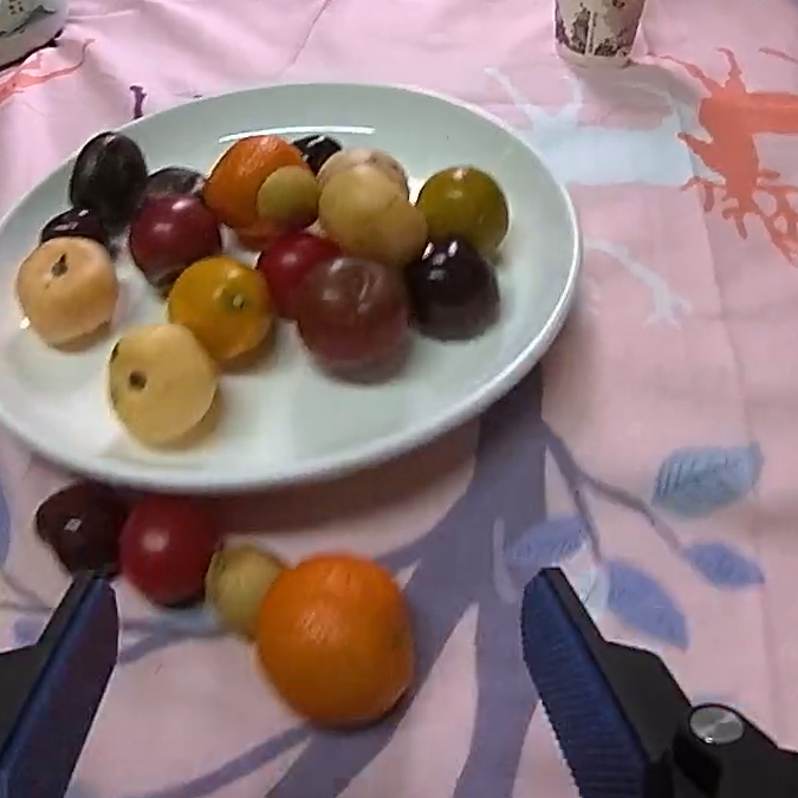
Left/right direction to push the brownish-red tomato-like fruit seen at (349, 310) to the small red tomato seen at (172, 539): left.
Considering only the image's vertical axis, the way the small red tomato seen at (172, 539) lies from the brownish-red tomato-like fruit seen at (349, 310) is down.
